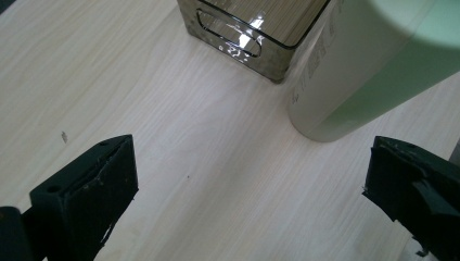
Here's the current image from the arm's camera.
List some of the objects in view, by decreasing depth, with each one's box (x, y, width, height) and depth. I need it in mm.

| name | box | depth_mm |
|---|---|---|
| transparent plastic bin | [178, 0, 151, 83] | 225 |
| green and white bottle | [290, 0, 170, 141] | 126 |

